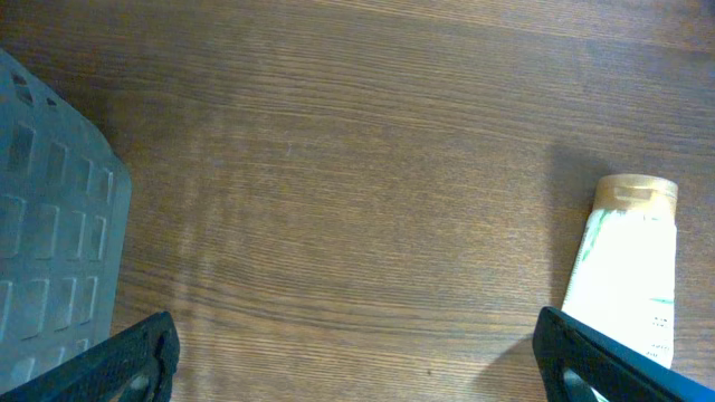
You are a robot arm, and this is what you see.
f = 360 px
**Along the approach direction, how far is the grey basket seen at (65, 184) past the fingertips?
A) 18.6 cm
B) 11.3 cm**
B) 11.3 cm

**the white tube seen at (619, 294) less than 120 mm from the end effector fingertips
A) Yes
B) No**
B) No

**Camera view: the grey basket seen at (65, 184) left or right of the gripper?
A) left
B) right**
A) left

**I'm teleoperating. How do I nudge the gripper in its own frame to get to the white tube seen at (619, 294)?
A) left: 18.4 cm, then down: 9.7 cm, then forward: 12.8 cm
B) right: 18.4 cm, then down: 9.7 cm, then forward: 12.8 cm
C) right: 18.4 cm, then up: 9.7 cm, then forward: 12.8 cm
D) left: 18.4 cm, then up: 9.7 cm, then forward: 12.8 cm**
B) right: 18.4 cm, then down: 9.7 cm, then forward: 12.8 cm

